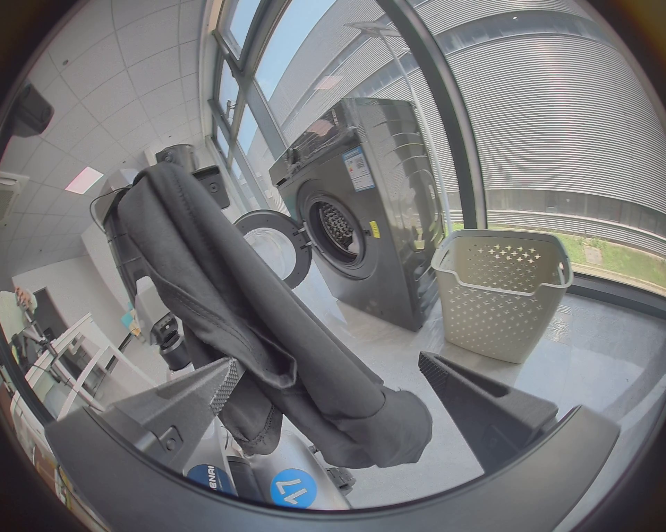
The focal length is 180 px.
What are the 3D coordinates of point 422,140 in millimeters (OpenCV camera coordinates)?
(331, -465, 543)

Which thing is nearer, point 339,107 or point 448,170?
point 339,107

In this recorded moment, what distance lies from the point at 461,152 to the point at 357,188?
440 millimetres

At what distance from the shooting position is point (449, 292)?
0.473 metres

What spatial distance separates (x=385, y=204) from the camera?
1.489 ft

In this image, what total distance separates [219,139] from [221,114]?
127.6 centimetres

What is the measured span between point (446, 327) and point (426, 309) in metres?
0.148

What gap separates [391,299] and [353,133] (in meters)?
0.575

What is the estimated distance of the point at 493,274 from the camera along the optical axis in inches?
21.04

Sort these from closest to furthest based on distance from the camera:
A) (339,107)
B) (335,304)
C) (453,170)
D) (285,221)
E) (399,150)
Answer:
1. (339,107)
2. (399,150)
3. (453,170)
4. (285,221)
5. (335,304)

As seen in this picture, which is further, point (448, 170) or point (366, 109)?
point (448, 170)

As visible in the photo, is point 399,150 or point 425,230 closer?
point 399,150

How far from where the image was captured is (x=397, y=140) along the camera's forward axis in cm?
46.0

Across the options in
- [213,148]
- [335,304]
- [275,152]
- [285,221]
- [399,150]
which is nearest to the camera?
[399,150]

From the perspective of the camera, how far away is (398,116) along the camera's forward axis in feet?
1.498

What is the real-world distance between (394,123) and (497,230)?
18.61 inches

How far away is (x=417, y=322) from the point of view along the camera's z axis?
26.29 inches

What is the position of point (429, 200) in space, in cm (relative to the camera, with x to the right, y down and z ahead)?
(36.5, -24.7, 60.8)

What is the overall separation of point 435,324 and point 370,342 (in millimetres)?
295

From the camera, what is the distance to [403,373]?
22.77 inches

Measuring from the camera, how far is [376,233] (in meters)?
0.531

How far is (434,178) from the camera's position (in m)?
0.616

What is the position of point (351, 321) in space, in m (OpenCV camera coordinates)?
(0.101, 0.297, 0.923)
